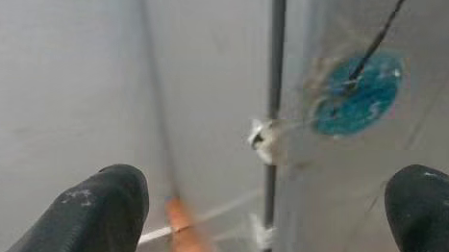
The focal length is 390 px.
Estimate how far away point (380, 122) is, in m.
0.287
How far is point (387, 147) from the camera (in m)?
0.311
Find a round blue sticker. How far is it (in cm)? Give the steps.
Pixel: (351, 105)
Endpoints: (338, 135), (379, 53)
Apparent span = √((379 − 338)² + (135 − 53)²) = 92 px
True span ≈ 6.1 cm
Distance from the camera = focal length × true span ÷ apparent span = 390 × 6.1 ÷ 92 = 25.9 cm
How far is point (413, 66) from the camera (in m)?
0.263
